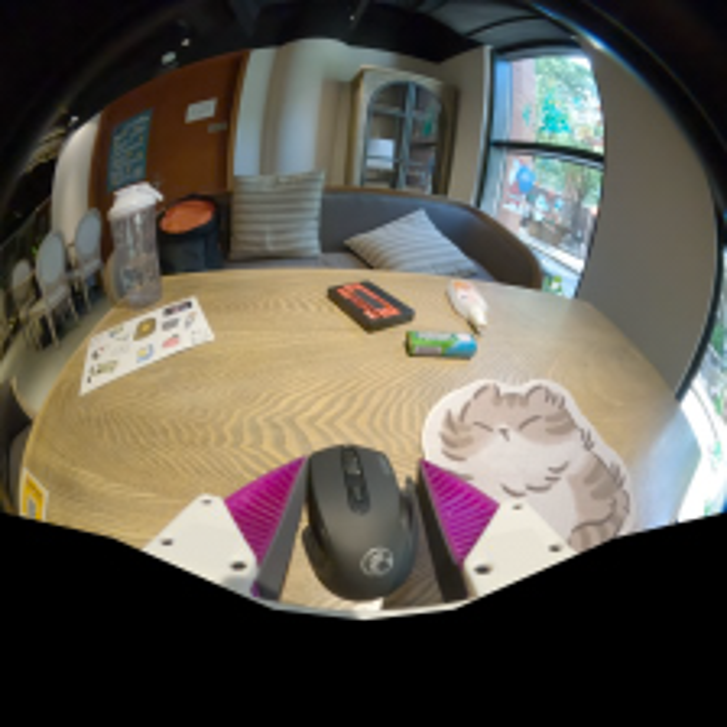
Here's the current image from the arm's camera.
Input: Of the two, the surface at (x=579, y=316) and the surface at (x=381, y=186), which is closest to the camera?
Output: I'd say the surface at (x=579, y=316).
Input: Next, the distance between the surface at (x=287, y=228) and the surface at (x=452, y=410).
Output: The distance is about 116.0cm.
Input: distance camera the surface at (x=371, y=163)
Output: 183.1cm from the camera.
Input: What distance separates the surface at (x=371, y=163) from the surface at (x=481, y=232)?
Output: roughly 119.0cm
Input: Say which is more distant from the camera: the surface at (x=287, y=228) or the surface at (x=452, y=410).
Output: The surface at (x=287, y=228) is the more distant one.
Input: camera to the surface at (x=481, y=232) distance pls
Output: Estimated at 125.9cm.
